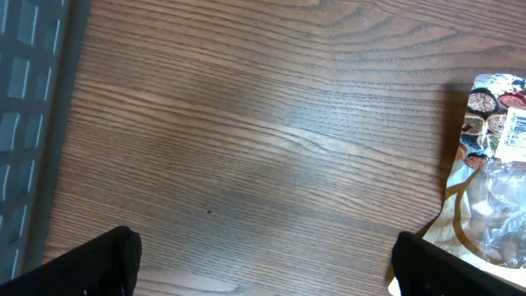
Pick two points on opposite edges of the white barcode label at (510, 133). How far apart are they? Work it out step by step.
Physical span: about 4.1 cm
Opposite edges: (510, 108), (510, 160)
Span in the image = 160 - 108 = 52 px
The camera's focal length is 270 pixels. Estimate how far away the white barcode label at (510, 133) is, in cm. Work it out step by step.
Depth = focal length * physical span / span in the image = 270 * 4.1 / 52 = 21.3 cm
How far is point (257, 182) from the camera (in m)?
0.26
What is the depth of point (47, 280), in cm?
5.9
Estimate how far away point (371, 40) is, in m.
0.25
